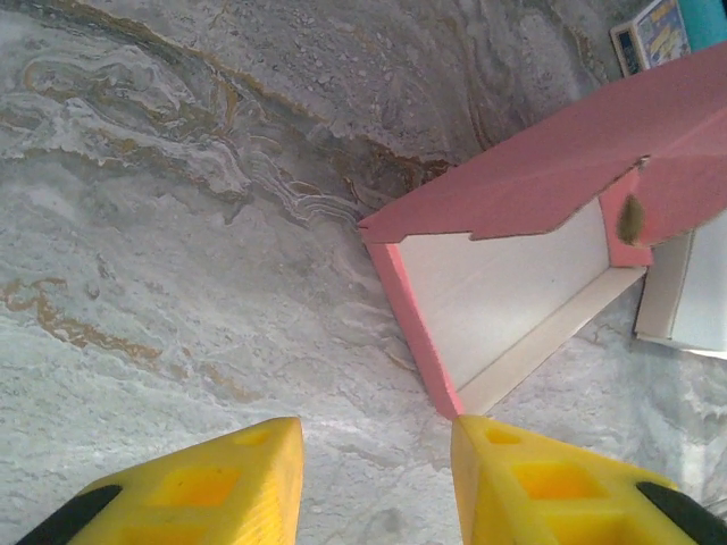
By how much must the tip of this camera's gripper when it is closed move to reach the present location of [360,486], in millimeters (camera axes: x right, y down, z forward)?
(-6, 91, 170)

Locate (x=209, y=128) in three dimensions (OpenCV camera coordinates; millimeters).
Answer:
(-72, -65, 200)

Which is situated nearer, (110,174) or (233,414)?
(110,174)

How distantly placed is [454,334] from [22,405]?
0.223 meters

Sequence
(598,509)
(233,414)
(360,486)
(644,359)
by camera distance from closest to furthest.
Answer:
(598,509)
(233,414)
(360,486)
(644,359)

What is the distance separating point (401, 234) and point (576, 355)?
0.227 metres

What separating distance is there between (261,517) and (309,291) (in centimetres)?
17.2

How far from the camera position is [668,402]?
429mm

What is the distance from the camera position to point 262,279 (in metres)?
0.220

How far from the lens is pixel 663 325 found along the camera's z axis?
36.1cm

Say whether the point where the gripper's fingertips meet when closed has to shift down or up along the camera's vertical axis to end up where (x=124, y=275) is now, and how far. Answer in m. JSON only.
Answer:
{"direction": "up", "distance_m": 0.034}

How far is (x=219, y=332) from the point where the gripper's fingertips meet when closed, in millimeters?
140

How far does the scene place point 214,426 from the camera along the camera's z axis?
0.710 ft

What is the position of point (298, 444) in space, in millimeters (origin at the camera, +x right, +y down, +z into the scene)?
(-14, 34, 87)

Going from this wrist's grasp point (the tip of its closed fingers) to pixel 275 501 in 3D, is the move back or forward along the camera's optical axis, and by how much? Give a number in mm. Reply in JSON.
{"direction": "back", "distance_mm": 22}

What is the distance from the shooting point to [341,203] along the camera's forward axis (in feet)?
0.775

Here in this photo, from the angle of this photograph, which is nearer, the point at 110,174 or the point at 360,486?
the point at 110,174

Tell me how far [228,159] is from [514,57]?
0.195 metres

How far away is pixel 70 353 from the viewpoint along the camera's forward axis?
0.603 ft

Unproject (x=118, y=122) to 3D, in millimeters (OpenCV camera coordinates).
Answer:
(-104, -63, 183)

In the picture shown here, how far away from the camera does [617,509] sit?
5.7 centimetres

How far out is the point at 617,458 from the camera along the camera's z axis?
15.58 inches

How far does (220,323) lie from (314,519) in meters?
0.128

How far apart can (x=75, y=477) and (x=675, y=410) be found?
498mm

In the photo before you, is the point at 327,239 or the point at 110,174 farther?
the point at 327,239

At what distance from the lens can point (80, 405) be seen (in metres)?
0.187

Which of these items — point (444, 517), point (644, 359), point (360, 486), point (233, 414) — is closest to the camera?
point (233, 414)
